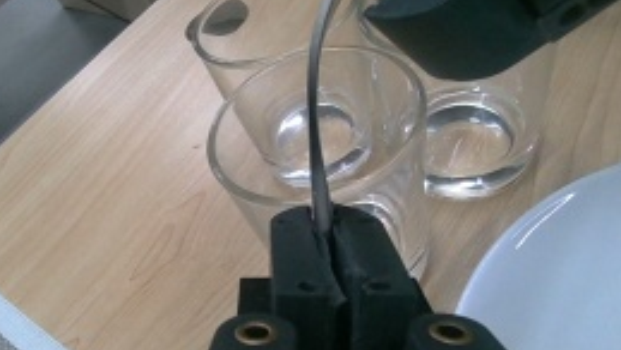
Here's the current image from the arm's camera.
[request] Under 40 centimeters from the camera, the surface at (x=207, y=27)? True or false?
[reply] true
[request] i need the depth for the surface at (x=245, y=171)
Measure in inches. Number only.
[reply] 7.5
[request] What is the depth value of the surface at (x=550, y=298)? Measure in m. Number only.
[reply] 0.190
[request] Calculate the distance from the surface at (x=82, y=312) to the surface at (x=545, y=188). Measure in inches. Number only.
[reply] 8.9
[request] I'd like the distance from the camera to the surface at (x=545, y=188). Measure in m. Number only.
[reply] 0.236
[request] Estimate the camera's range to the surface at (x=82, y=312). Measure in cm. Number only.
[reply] 24.8
